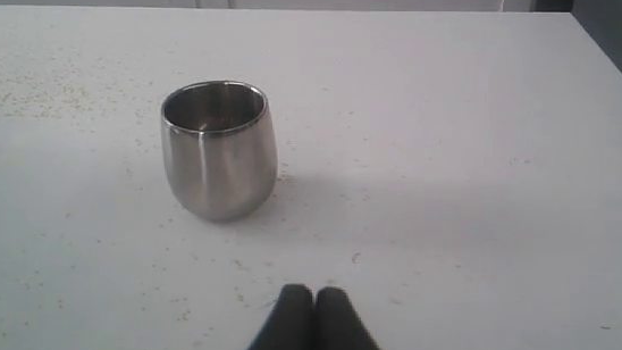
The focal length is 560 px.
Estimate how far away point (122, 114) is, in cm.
51.2
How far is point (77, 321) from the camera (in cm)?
32.6
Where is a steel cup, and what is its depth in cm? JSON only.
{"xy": [219, 152], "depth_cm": 35.2}
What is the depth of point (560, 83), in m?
0.541
